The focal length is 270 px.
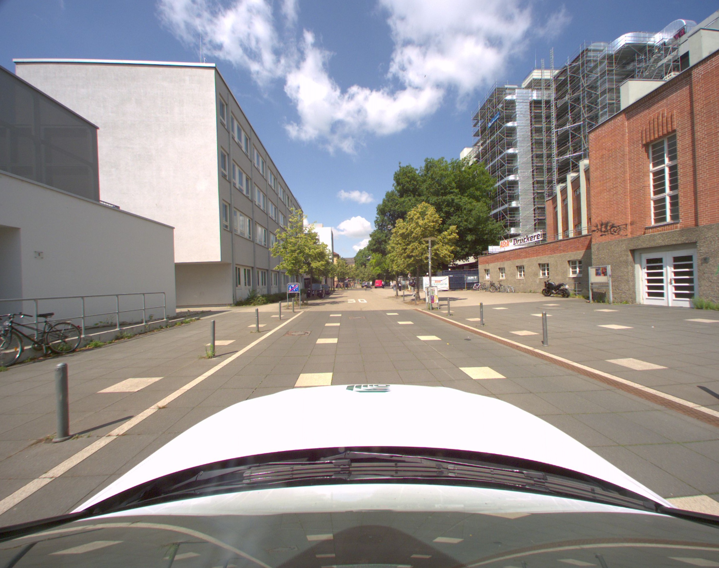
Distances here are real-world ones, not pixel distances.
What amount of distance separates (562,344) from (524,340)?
0.76 metres

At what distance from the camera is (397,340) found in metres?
7.13

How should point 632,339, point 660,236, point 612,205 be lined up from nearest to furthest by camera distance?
point 632,339 < point 660,236 < point 612,205

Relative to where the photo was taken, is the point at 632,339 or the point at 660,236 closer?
the point at 632,339

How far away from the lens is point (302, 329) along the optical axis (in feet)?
30.0

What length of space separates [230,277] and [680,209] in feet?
78.8

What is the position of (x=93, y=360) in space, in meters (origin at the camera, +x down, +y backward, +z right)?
(1.57, -5.50, -5.53)

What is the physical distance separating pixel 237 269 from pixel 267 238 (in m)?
8.37

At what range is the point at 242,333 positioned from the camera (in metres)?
8.50

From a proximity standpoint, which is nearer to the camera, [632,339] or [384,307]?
[632,339]

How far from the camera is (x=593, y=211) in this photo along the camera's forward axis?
14198 mm

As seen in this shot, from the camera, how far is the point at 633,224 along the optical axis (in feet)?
40.6

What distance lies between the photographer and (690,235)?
10.2m

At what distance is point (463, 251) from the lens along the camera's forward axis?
37852 millimetres

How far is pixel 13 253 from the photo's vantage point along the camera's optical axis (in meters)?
7.15

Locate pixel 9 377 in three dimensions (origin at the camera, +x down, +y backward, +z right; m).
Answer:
(1.57, -4.54, -5.99)

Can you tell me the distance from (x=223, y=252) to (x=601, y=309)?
21.0 meters

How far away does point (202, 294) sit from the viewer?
763 inches

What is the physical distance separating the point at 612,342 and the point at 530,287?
19.6 m

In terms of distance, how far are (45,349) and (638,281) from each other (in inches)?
811

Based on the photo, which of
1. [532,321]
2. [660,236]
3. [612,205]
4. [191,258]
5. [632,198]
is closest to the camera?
[532,321]

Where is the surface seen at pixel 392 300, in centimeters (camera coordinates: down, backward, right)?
(153, -2283, 237)
